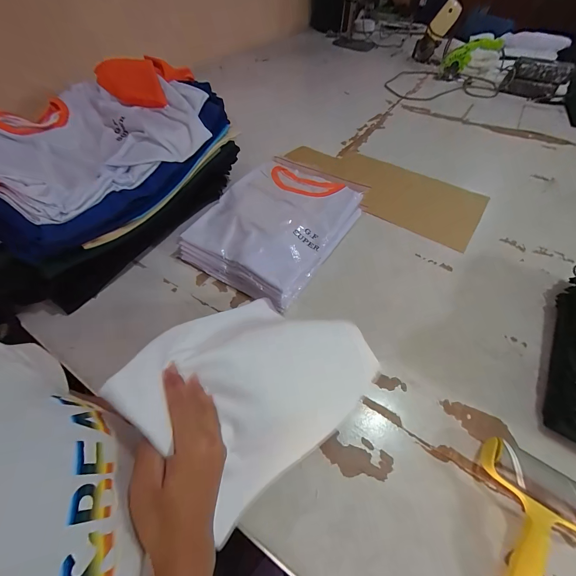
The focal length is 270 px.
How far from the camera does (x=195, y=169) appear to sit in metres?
0.639

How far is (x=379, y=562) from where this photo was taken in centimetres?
32.9

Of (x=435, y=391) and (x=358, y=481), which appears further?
(x=435, y=391)

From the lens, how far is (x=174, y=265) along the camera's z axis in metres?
0.622

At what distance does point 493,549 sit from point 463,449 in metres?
0.106

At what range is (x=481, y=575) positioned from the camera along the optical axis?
0.320 m

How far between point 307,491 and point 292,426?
10.5 centimetres

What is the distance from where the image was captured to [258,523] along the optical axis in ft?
1.145

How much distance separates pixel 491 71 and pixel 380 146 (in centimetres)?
96.1

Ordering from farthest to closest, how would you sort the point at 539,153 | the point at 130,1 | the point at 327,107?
1. the point at 327,107
2. the point at 539,153
3. the point at 130,1

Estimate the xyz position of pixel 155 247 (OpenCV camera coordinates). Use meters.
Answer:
(-0.310, -0.096, 0.650)

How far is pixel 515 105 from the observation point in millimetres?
1159

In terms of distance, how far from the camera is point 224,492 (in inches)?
12.38

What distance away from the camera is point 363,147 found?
0.955m

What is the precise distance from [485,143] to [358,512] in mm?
1284

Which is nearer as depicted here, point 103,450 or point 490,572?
point 103,450

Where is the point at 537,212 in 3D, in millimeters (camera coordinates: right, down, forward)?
(783, -235, 829)

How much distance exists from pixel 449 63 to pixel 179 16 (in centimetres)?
143.1

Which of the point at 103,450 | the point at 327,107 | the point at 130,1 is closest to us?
the point at 103,450

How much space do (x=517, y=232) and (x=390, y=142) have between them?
1.784ft

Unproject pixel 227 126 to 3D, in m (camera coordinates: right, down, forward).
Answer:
(-0.149, -0.402, 0.679)

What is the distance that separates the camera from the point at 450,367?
1.567 feet

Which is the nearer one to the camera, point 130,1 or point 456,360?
point 456,360
